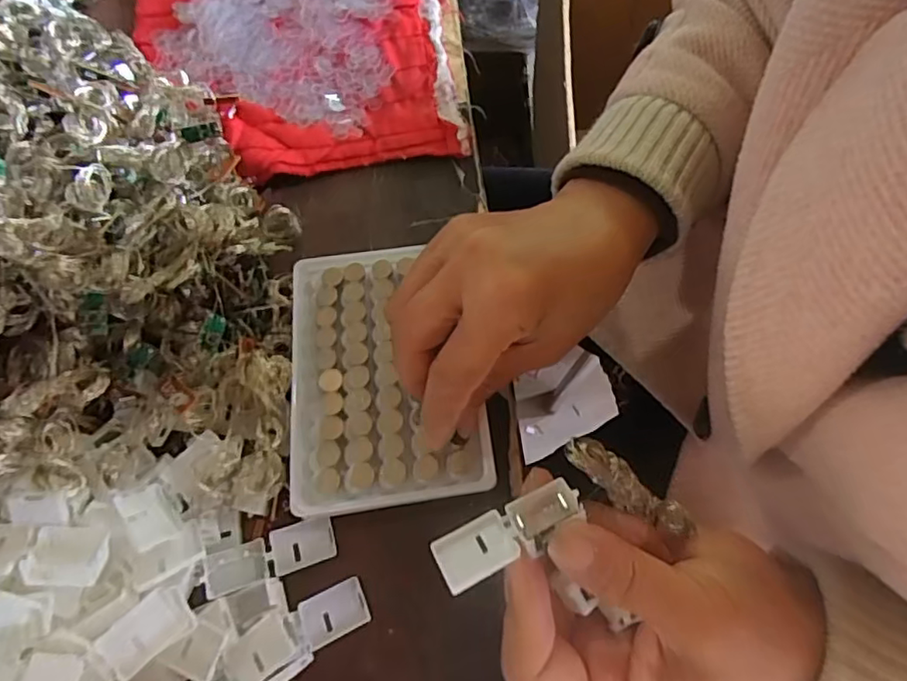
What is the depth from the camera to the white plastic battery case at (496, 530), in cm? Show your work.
Edge pixels: (439, 570), (579, 500)
Actual size parallel to the image plane ≈ 5.8 cm
Size in pixels = √((579 - 439)² + (570 - 500)²) = 157 px
Focal length ≈ 590 px
Distance = focal length · actual size / size in pixels = 590 · 5.8 / 157 = 21.8 cm
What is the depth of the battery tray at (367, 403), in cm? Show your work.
Edge pixels: (391, 248), (391, 508)
Actual size parallel to the image plane ≈ 13.2 cm
Size in pixels = 508 - 248 = 260 px
Distance = focal length · actual size / size in pixels = 590 · 13.2 / 260 = 30.0 cm
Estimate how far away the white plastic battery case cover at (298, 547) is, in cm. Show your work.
Edge pixels: (269, 557), (334, 534)
Actual size parallel to the image plane ≈ 3.2 cm
Size in pixels = √((334 - 269)² + (557 - 534)²) = 69 px
Distance = focal length · actual size / size in pixels = 590 · 3.2 / 69 = 27.4 cm
